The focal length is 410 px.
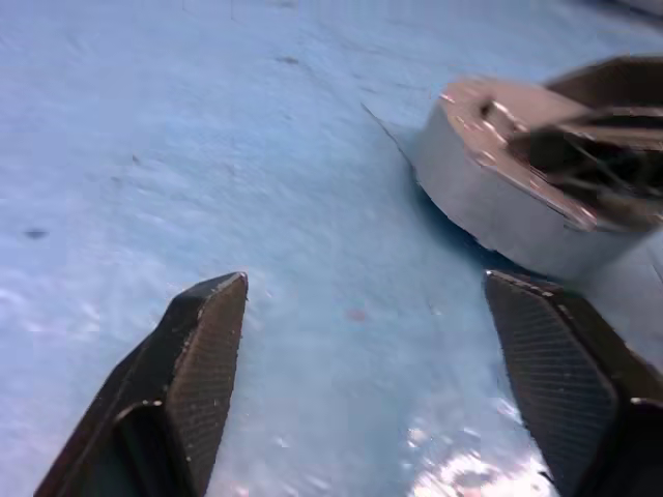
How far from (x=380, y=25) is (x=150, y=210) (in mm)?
229

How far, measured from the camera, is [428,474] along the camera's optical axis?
0.104 metres

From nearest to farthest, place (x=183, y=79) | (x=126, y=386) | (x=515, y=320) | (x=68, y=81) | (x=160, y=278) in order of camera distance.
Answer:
(x=126, y=386)
(x=515, y=320)
(x=160, y=278)
(x=68, y=81)
(x=183, y=79)

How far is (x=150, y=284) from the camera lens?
11.4 centimetres

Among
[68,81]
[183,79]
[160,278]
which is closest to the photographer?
[160,278]

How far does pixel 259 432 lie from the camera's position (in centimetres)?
9.7

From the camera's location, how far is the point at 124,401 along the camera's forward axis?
60 millimetres

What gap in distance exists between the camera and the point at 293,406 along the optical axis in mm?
104

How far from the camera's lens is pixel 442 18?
337 mm

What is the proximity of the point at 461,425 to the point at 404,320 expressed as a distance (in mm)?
35

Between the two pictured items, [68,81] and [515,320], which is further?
[68,81]

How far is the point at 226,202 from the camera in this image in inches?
5.58

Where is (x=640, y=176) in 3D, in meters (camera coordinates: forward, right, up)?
(0.120, 0.092, 0.022)

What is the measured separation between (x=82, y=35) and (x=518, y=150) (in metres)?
0.188

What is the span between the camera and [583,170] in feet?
0.417

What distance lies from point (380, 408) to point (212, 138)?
0.117 metres

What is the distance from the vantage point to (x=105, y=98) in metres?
0.157

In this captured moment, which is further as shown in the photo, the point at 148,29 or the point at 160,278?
the point at 148,29

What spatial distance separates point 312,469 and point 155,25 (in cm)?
21.2

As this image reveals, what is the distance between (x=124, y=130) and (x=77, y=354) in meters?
0.088

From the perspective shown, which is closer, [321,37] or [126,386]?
[126,386]

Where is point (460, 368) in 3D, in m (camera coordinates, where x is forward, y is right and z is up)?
(0.127, 0.040, -0.037)

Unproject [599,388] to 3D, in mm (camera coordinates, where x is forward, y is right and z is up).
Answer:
(62, 41, -21)
